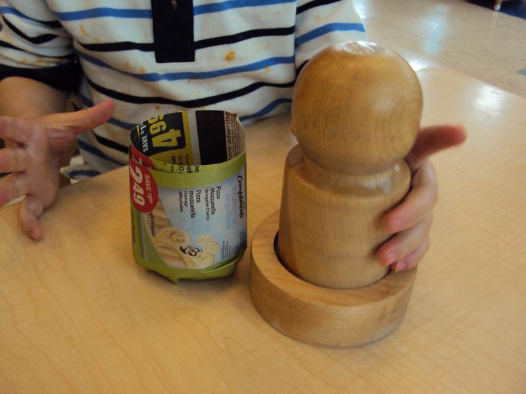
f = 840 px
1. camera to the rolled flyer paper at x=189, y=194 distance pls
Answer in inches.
15.4 inches
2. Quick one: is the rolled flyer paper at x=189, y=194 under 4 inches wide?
Yes
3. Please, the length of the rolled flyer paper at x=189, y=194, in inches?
3.2 inches
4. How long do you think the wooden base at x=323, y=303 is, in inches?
2.8 inches
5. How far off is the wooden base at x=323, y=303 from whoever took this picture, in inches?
15.1 inches
